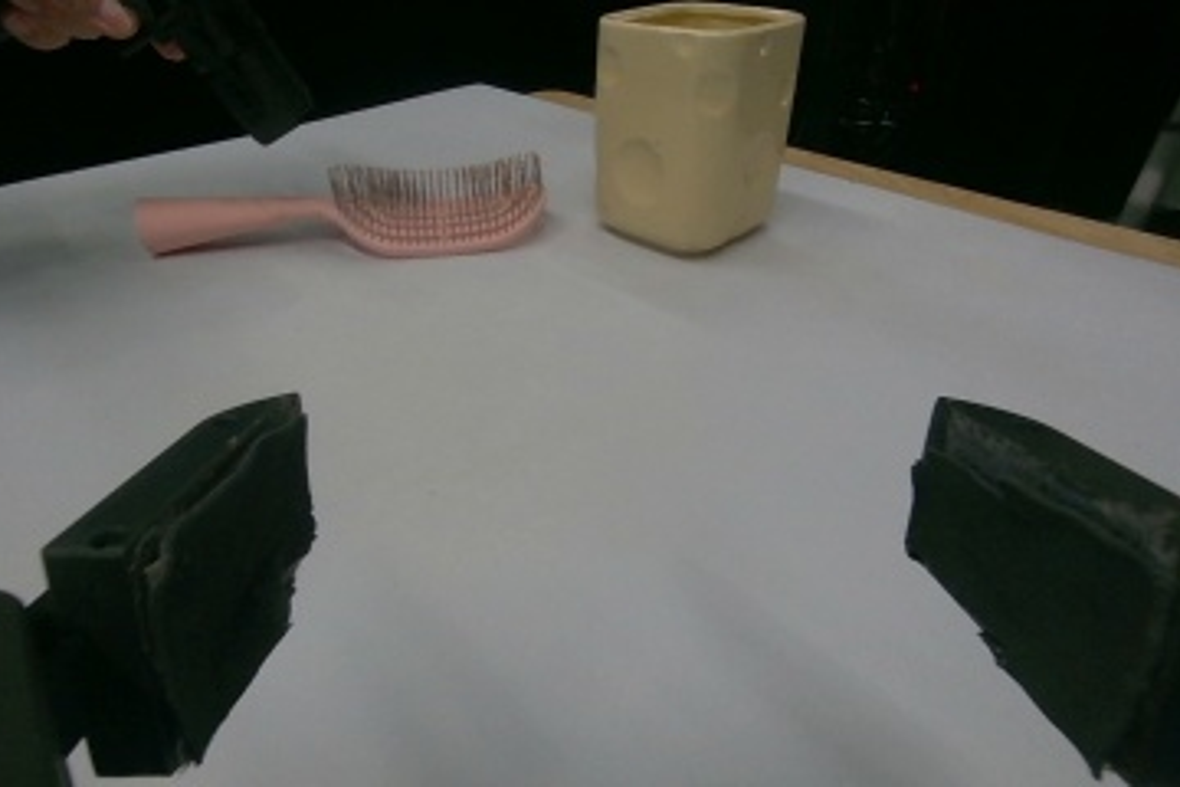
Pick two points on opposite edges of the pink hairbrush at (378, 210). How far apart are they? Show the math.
Real span ≈ 21.9 cm
Edge pixels: (139, 224), (542, 202)
Span in the image = √((542 - 139)² + (224 - 202)²) = 404 px
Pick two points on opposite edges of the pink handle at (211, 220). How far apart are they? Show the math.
Real span ≈ 10.2 cm
Edge pixels: (140, 229), (332, 207)
Span in the image = √((332 - 140)² + (229 - 207)²) = 193 px
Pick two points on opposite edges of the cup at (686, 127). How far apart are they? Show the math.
Real span ≈ 9.5 cm
Edge pixels: (598, 119), (784, 136)
Span in the image = √((784 - 598)² + (136 - 119)²) = 187 px
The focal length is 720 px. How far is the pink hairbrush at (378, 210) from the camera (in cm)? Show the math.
Distance from the camera = focal length × real span / span in the image = 720 × 21.9 / 404 = 39.0 cm
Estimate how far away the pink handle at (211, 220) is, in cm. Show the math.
Distance from the camera = focal length × real span / span in the image = 720 × 10.2 / 193 = 38.1 cm
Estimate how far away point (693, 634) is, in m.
0.191
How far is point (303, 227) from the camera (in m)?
0.425
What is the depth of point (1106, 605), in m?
0.064
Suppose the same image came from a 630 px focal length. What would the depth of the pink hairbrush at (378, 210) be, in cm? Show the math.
Distance from the camera = focal length × real span / span in the image = 630 × 21.9 / 404 = 34.2 cm
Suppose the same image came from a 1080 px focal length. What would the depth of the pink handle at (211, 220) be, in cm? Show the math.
Distance from the camera = focal length × real span / span in the image = 1080 × 10.2 / 193 = 57.1 cm
